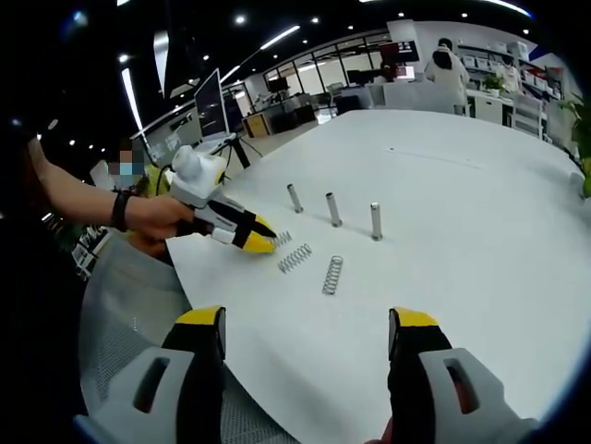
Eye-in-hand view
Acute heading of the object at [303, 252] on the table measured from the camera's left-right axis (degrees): 33
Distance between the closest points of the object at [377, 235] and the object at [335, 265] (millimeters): 55
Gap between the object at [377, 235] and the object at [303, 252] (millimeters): 92
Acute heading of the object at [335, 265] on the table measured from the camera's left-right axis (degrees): 70
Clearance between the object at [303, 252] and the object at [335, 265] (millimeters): 39
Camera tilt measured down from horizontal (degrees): 36
